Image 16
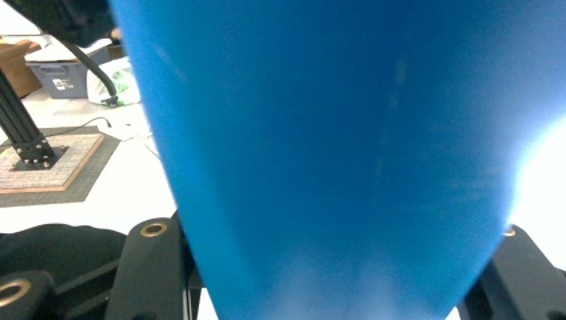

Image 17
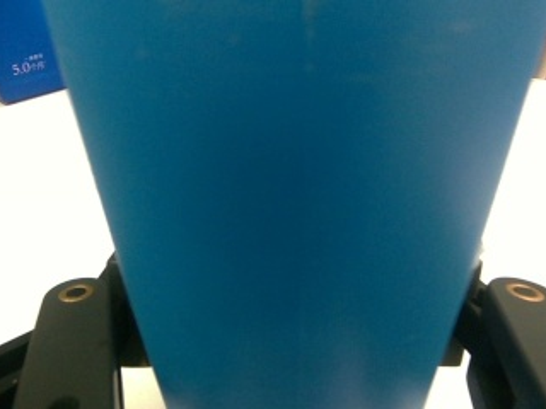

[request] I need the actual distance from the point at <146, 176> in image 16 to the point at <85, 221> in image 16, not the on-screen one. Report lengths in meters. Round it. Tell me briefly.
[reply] Looks like 0.4 m.
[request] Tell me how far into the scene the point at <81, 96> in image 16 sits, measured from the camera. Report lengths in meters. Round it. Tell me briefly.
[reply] Estimated at 2.8 m.
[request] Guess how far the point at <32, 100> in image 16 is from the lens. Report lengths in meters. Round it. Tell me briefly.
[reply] I'd say 2.8 m.
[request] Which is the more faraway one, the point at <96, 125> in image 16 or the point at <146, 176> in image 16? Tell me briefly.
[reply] It would be the point at <96, 125> in image 16.
